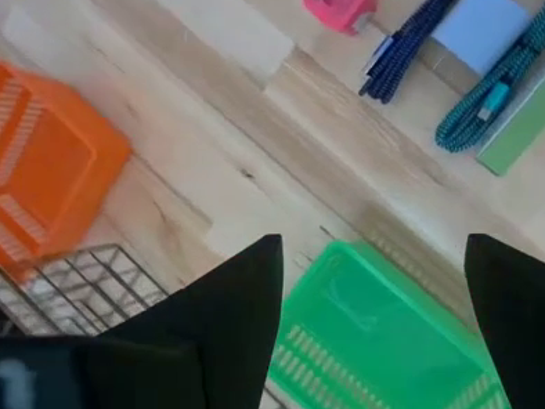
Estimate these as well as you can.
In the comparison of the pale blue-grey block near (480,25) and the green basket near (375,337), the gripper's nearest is the pale blue-grey block.
